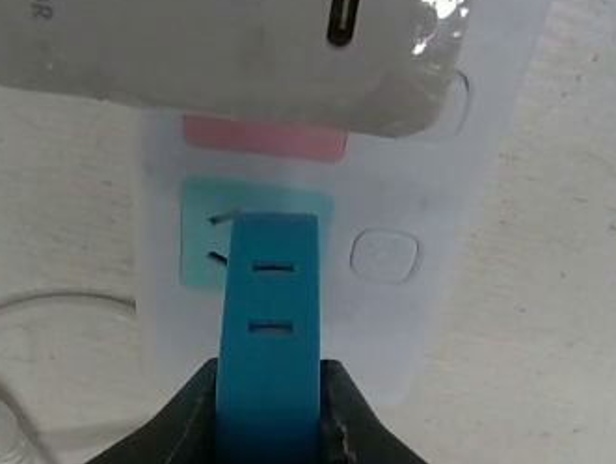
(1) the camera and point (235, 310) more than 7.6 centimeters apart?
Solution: yes
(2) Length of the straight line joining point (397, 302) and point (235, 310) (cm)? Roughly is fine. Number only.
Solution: 7
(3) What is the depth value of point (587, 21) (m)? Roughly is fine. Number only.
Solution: 0.17
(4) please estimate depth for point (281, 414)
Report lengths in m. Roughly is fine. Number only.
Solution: 0.11
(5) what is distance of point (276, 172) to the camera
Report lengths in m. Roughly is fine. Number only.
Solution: 0.16
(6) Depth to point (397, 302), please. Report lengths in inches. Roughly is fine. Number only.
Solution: 7
